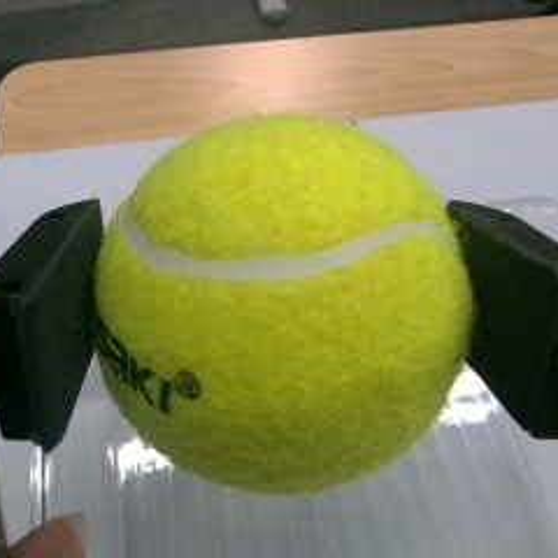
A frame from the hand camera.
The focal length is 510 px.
The tennis ball at (284, 296) — depth, in inches? Roughly is fine.
Answer:
3 inches
Does the tennis ball at (284, 296) fit in 1 inch of space side to side? Answer yes or no.
Answer:
no
